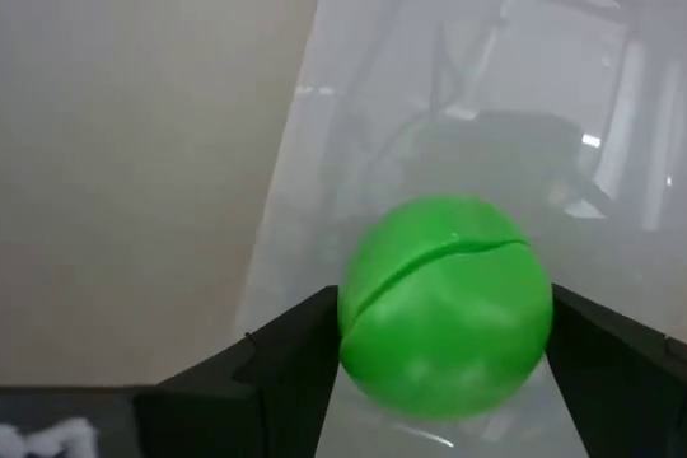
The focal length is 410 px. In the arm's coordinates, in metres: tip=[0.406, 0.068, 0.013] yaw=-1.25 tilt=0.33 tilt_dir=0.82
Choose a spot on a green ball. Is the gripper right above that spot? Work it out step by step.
Green ball: pixel (444, 291)
Going straight down, the gripper lands at: (440, 301)
Error right in the picture ≈ 0.003 m
Error up in the picture ≈ 0.009 m
Picture right, in the arm's axes = (cos(yaw), sin(yaw)) = (cos(-1.25), sin(-1.25)) = (0.315, -0.949)
Picture up, in the arm's axes = (-sin(yaw), cos(yaw)) = (0.949, 0.315)
Move = error right × picture right + error up × picture up = 0.003 × (0.315, -0.949) + 0.009 × (0.949, 0.315) = (0.009, 0.000) m
Goal = tip + move = (0.406, 0.068) + (0.009, 0.000) = (0.415, 0.068) m
Distance to move = √(0.009² + 0.000²) = 0.009 m
Lined up (within 0.02 m)? 0.009 < 0.02, so yes
